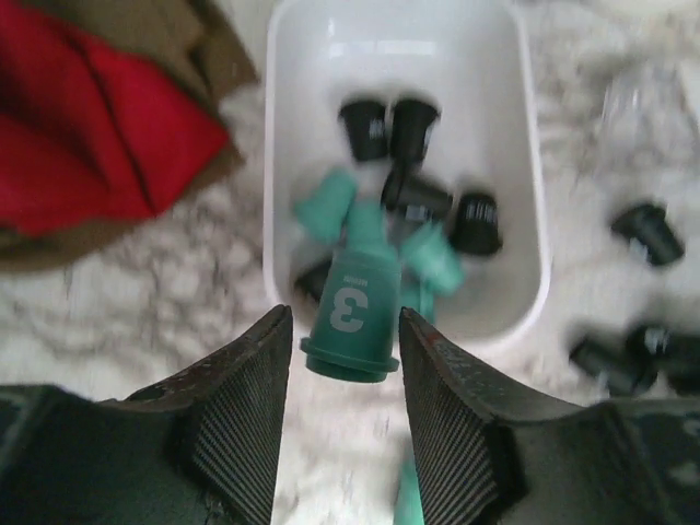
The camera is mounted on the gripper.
Measured along the approach axis, the fingertips are short of the black tapered plastic coffee capsule near (363, 115) by 7.2 in.
The off-center distance of the black tapered plastic coffee capsule near (363, 115) from the gripper centerline is 0.6 in to the right.
In the pointing direction, the distance still to close between the jaws and the teal tapered plastic coffee capsule near (322, 213) is 4.9 in.
